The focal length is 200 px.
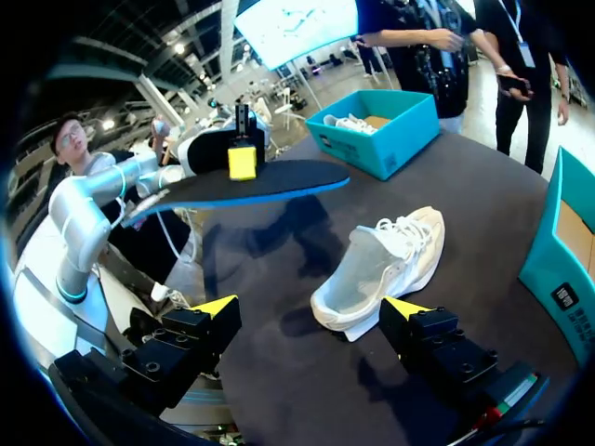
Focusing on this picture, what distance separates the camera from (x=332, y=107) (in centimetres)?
66.4

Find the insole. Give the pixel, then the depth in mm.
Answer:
(252, 181), 158 mm

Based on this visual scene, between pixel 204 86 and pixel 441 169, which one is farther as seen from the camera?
pixel 204 86

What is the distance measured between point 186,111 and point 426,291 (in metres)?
6.91

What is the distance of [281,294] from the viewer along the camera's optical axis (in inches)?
17.02

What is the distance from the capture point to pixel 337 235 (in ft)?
1.51

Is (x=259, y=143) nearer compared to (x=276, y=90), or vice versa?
(x=259, y=143)

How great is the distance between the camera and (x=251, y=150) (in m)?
0.17

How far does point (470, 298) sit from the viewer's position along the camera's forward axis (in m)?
0.23

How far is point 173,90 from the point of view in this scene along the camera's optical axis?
3856 mm

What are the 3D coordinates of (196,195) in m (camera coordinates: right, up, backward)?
(-0.092, 0.027, -0.138)

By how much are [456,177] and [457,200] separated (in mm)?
80

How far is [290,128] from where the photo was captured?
358.1cm

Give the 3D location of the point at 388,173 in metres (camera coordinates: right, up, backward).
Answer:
(0.205, 0.146, -0.476)

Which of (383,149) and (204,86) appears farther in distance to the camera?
(204,86)

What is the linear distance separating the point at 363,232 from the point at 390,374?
0.787 ft

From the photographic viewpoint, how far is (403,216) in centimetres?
40.0

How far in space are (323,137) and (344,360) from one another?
63.8 cm
